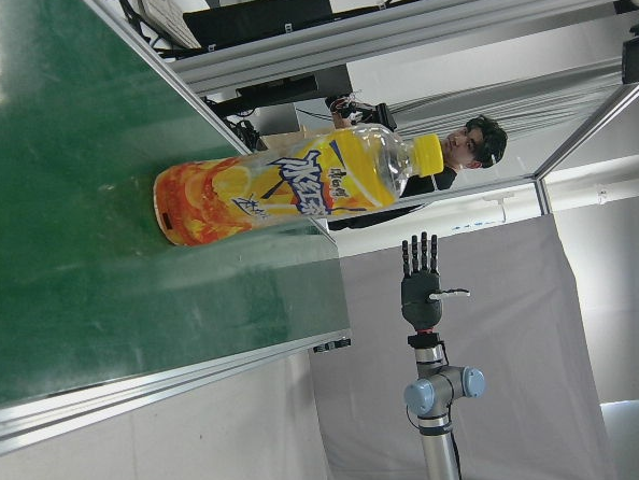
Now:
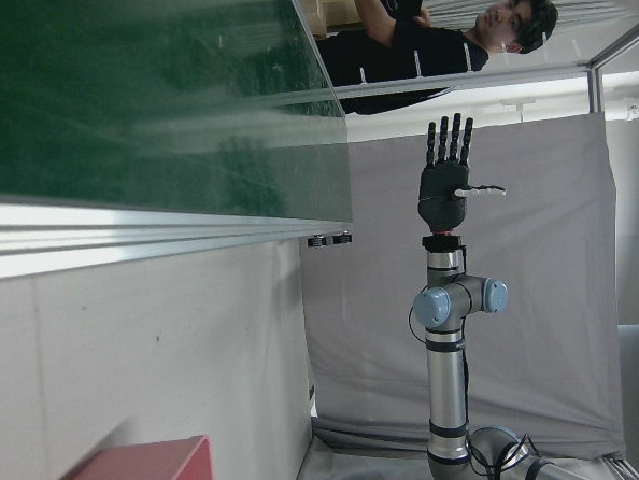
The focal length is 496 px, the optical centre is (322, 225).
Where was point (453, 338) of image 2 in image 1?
[440, 422]
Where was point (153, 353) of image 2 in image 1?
[198, 448]
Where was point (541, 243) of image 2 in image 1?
[518, 330]
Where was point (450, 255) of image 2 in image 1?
[433, 350]
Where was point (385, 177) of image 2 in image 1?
[377, 283]
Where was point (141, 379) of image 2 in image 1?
[191, 468]
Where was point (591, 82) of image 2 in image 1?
[538, 190]
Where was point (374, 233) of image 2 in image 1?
[373, 333]
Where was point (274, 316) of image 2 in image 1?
[289, 417]
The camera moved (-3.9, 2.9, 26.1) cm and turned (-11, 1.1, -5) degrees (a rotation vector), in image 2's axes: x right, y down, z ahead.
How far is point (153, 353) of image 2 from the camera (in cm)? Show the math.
Match in image 1: (198, 448)
Lens distortion: small
With the camera's turn undone = (198, 448) rotated by (11, -1.1, 5) degrees = (182, 331)
Disparity in x = 182 - 153 = 29 px
Pixels from centre = 182 - 322 = -140 px
Depth = (focal length × move right - pixels from centre × move ahead) / disparity = (496 × (-3.9) - (-140) × 26.1) / 29 = (-1934.4 - (-3654)) / 29 = 1719.6 / 29 = 59.3 cm
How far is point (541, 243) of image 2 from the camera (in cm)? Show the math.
Match in image 1: (518, 330)
Lens distortion: small
With the camera's turn undone = (518, 330) rotated by (11, -1.1, 5) degrees = (497, 249)
Disparity in x = 497 - 541 = -44 px
Pixels from centre = 497 - 322 = 175 px
Depth = (focal length × move right - pixels from centre × move ahead) / disparity = (496 × (-3.9) - 175 × 26.1) / (-44) = (-1934.4 - 4567.5) / (-44) = -6501.9 / (-44) = 147.8 cm
